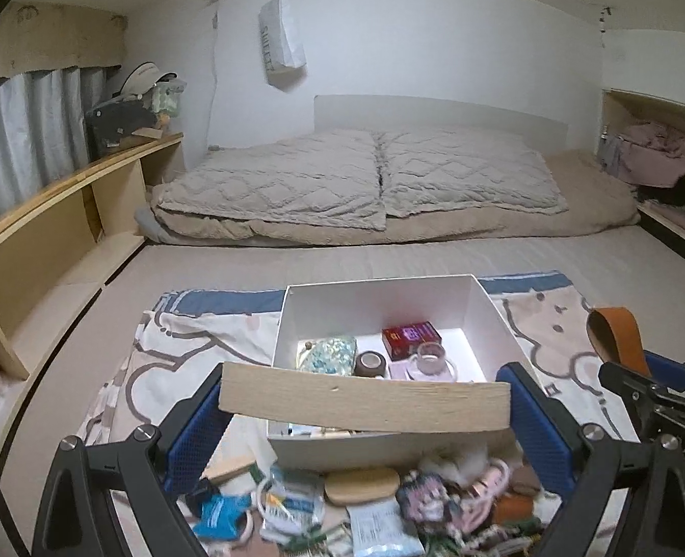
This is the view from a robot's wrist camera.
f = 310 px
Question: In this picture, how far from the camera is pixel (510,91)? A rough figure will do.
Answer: roughly 100 centimeters

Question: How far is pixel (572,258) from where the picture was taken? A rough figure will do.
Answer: roughly 75 centimeters

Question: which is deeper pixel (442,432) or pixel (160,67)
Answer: pixel (160,67)

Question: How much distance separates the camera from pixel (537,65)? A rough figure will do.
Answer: roughly 91 centimeters

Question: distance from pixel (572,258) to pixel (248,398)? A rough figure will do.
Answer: roughly 97 centimeters

